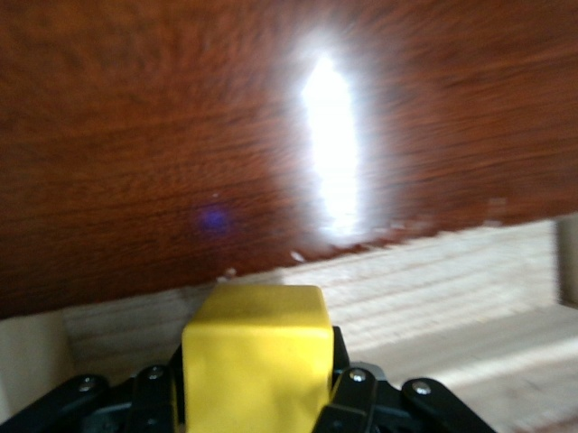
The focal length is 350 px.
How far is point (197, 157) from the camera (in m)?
0.103
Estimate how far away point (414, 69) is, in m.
0.112
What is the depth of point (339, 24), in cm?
10.7
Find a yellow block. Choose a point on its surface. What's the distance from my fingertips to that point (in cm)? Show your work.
Where the fingertips would meet: at (268, 345), depth ≈ 16.4 cm
Yellow block: at (257, 342), depth ≈ 11.5 cm
Ahead = object depth - fingertip depth = 11.5 - 16.4 = -4.9 cm
Right of the fingertips ≈ 0.0 cm
Down from the fingertips ≈ -1.9 cm
Distance = √(ahead² + right² + down²) = √((-4.9)² + 0.0² + (-1.9)²) = 5.3 cm
